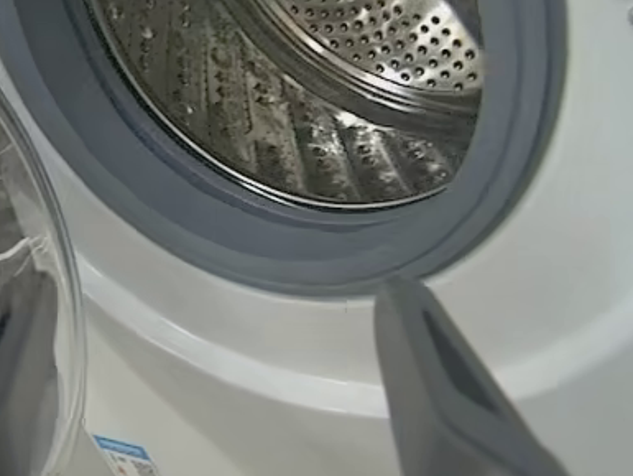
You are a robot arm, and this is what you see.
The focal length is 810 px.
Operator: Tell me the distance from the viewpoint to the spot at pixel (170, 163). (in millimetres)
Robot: 516 mm
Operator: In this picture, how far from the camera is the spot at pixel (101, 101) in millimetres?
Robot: 495 mm
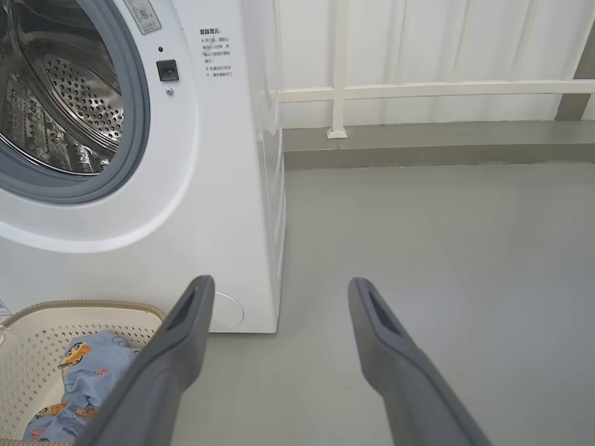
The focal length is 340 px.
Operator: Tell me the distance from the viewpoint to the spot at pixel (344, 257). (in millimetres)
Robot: 804 mm
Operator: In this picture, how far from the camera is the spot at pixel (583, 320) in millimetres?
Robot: 636 mm
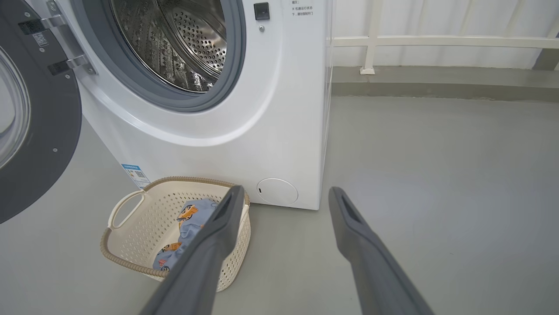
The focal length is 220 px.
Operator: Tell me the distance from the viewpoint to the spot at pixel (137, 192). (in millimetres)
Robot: 500 mm
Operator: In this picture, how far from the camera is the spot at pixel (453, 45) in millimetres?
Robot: 932 mm
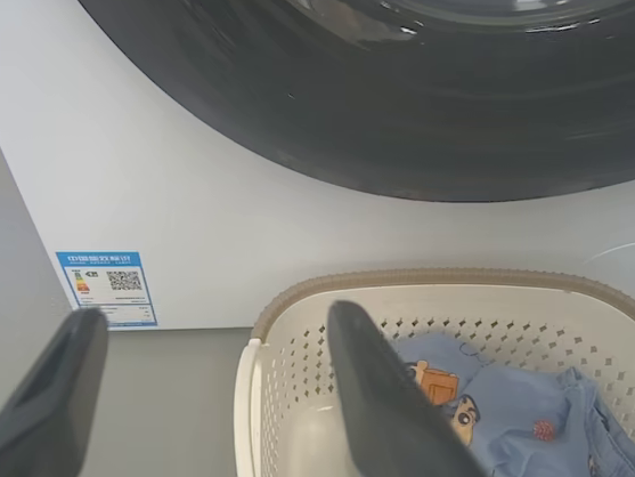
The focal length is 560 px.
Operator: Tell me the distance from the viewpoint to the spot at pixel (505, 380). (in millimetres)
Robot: 410 mm
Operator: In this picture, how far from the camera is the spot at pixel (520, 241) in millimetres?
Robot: 455 mm
